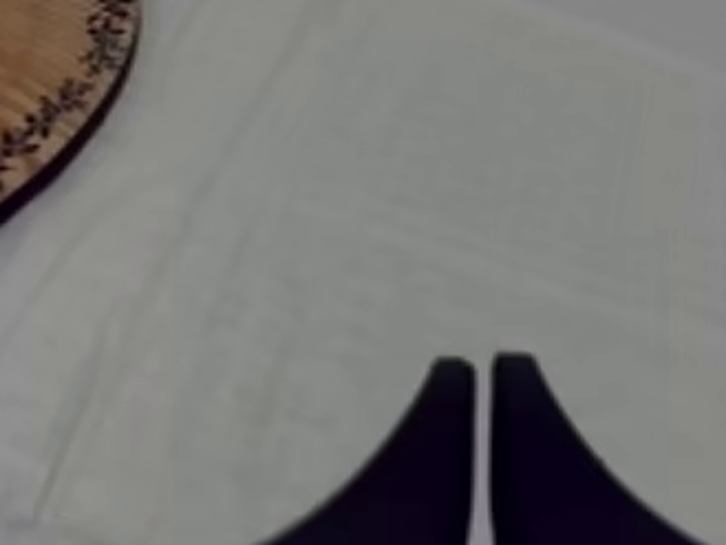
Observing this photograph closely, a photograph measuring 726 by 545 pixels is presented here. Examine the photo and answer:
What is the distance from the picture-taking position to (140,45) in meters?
0.40

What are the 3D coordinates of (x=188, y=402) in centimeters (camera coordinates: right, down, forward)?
(-6.0, 4.4, 28.8)

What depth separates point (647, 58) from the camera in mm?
438

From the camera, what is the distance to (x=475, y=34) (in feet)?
1.41

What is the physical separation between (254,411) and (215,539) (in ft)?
0.16

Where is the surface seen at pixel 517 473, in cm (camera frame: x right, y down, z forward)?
(1.5, 2.0, 8.4)

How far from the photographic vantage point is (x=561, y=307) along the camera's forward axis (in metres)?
0.33

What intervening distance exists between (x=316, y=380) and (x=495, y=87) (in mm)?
184

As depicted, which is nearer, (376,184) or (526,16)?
(376,184)

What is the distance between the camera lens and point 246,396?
29.2cm

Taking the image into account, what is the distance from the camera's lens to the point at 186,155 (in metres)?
0.36

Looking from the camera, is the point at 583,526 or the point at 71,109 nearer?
the point at 583,526

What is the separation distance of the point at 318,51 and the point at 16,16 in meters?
0.16

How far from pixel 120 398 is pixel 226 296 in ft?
0.18

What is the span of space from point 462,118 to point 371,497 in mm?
326

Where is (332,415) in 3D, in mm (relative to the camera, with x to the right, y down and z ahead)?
(-11, 49, 290)

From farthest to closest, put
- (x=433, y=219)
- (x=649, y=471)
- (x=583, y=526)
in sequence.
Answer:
1. (x=433, y=219)
2. (x=649, y=471)
3. (x=583, y=526)

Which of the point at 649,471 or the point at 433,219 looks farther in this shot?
the point at 433,219

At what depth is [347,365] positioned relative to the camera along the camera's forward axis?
303 mm

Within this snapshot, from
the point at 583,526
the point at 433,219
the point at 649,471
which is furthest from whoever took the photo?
the point at 433,219

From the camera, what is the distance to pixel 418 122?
38.4 cm

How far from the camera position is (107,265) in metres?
0.32

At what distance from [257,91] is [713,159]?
0.22 meters
